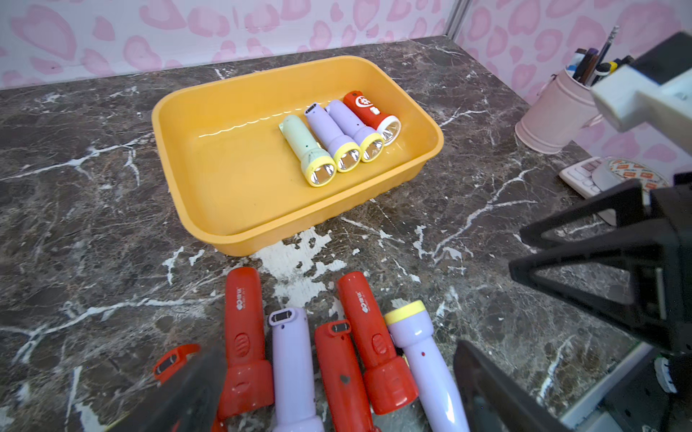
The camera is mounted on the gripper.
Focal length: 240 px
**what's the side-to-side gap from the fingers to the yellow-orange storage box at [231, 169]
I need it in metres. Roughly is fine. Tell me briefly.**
Approximately 0.16 meters left.

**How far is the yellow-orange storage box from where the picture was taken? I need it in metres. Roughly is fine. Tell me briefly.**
Roughly 0.36 meters from the viewpoint.

